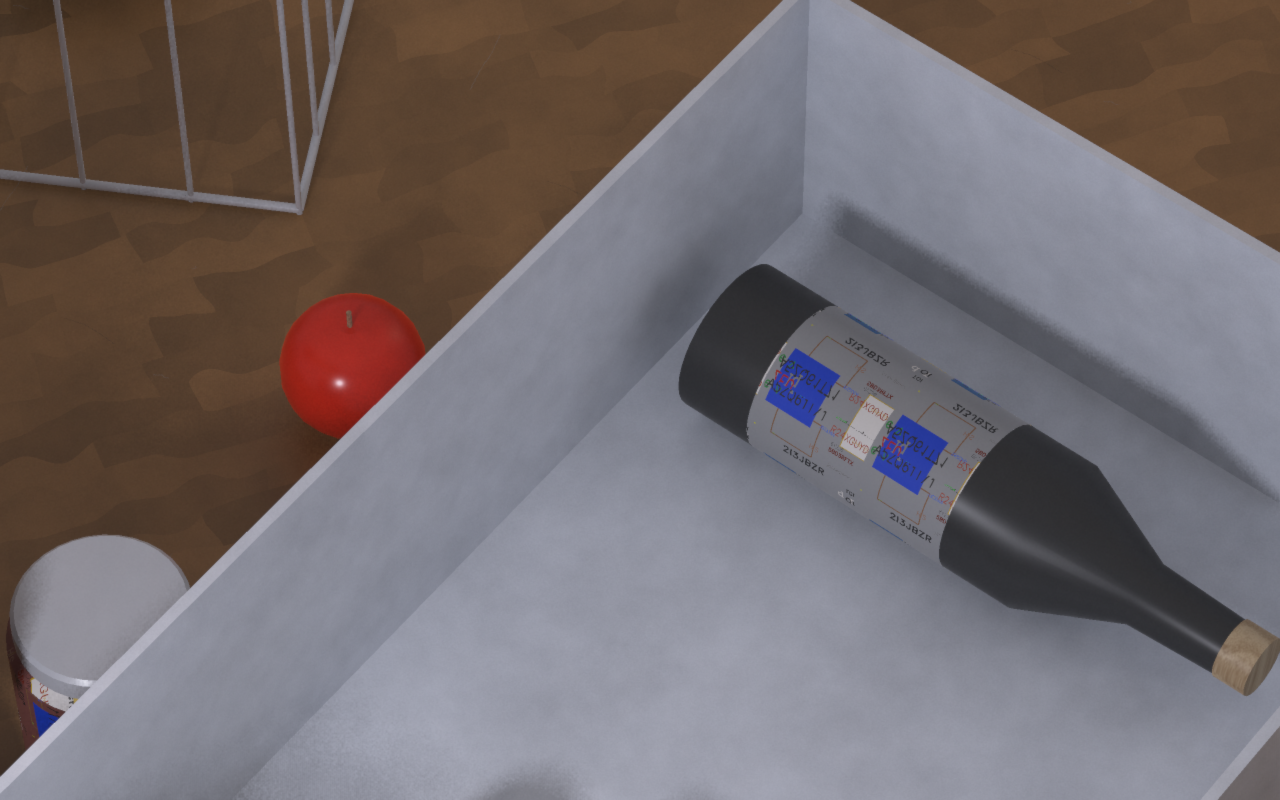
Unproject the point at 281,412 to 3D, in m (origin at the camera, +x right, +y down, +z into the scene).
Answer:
(-0.169, 0.006, 2.449)

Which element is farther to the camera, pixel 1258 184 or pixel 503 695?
pixel 1258 184

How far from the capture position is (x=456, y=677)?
2.357m

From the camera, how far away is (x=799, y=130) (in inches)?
96.73

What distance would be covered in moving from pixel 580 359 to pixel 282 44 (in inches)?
8.06

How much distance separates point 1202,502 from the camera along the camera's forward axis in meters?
2.412

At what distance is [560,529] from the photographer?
2.405 m

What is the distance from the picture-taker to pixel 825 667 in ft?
7.741

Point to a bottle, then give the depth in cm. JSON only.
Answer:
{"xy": [947, 471], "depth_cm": 233.7}

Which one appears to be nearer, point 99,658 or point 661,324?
point 99,658

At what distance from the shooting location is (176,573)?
2266 millimetres

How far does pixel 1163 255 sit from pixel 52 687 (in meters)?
0.534

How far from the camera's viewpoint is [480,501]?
7.792ft

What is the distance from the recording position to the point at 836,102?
2429 millimetres

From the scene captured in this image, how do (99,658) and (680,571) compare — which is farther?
(680,571)

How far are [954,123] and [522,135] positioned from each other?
265 millimetres

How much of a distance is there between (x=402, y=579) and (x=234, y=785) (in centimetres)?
12.2

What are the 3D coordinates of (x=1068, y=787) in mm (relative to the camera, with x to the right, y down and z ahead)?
(192, 173, 2321)
